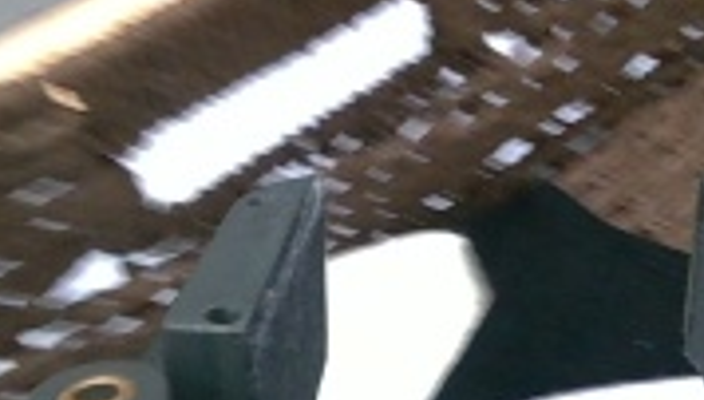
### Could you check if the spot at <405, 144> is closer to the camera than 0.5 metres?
Yes.

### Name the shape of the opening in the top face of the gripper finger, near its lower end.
round

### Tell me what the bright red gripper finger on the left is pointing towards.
The finger is dark grey-green, not red.

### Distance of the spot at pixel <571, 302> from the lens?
0.188 metres or so.

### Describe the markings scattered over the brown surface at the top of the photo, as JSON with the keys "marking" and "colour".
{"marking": "scattered small patches and one long streak", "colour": "white"}

